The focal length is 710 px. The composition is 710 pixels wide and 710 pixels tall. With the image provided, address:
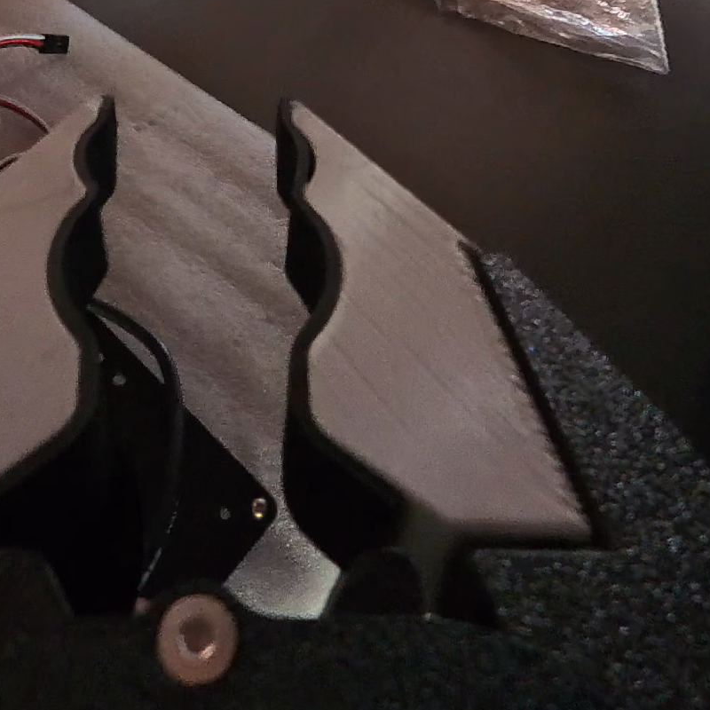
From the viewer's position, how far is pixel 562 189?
0.339 meters

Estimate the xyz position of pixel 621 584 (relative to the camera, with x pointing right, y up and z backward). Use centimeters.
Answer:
(2.0, -1.7, -7.1)

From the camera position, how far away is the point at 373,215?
102mm

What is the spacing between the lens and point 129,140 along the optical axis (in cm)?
26.1

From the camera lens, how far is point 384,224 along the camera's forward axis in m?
0.101

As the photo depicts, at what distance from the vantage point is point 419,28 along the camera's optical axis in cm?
34.7

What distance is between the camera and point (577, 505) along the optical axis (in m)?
0.075

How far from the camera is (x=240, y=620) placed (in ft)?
0.194

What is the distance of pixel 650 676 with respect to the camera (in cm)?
6.6

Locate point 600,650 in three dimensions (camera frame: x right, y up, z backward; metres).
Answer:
(0.017, -0.020, -0.067)

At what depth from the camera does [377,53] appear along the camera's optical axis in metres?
0.331
